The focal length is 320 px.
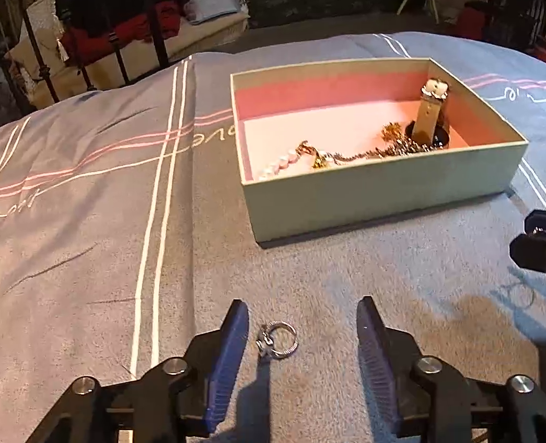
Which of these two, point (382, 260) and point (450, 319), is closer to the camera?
point (450, 319)

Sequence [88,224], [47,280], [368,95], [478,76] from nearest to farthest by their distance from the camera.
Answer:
[47,280]
[88,224]
[368,95]
[478,76]

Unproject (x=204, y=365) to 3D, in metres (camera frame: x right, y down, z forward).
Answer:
(-0.020, 0.040, 0.082)

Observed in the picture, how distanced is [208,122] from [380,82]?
0.574 ft

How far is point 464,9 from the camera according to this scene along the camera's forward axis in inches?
58.20

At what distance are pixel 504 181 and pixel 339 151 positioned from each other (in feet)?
0.44

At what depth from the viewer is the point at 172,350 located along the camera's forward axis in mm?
158

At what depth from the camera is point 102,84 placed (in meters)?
1.13

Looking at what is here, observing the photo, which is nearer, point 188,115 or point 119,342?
point 119,342

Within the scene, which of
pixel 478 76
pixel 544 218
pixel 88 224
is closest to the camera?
pixel 544 218

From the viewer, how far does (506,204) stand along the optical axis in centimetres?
19.2

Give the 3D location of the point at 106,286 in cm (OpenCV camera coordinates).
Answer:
(-11.5, 4.4, 19.6)

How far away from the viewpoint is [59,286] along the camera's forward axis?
7.83 inches

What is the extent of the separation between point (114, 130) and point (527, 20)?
2612 millimetres

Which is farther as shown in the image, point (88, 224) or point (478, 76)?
point (478, 76)

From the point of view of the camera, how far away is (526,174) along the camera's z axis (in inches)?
8.24

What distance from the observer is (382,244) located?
0.18 metres

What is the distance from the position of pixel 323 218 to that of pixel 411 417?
13.9 centimetres

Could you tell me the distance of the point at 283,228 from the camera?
190 mm

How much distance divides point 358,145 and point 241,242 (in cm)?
12.8

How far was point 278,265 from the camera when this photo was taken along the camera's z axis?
0.18 m

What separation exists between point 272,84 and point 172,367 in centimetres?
25.1

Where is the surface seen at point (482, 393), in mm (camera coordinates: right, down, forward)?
(53, 45, 61)
